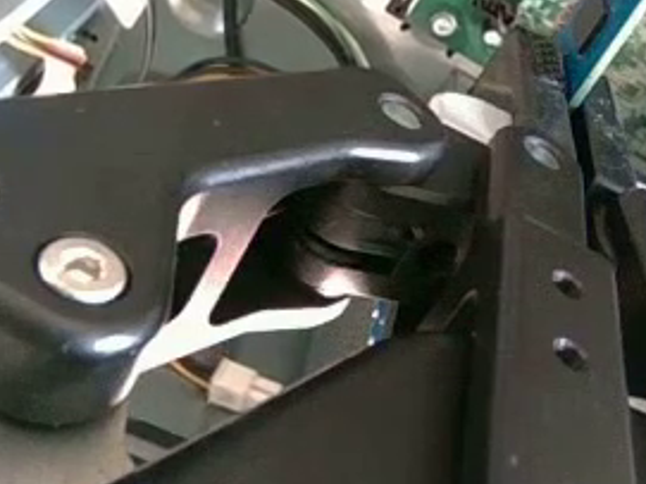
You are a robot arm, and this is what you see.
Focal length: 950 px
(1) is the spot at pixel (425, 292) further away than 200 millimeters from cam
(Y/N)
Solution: N
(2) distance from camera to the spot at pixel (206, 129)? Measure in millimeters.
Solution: Maybe 100 millimeters.
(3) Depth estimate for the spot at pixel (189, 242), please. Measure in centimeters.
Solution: I'd say 10.2 centimeters.
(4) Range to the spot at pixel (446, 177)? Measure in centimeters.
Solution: It's 12.1 centimeters away.
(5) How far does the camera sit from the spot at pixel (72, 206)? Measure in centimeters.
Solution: Around 8.5 centimeters.
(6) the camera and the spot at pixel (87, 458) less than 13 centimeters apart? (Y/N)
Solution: Y
